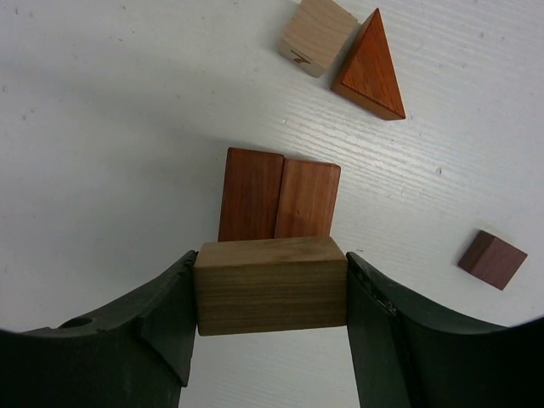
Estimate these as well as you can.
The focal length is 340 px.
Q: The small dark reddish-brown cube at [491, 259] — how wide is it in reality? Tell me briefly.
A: Maybe 1.3 inches.
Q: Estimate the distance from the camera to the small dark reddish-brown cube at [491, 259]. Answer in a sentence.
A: The small dark reddish-brown cube at [491, 259] sits about 8.7 inches away.
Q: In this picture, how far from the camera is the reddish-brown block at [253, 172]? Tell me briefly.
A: Estimated at 6.7 inches.
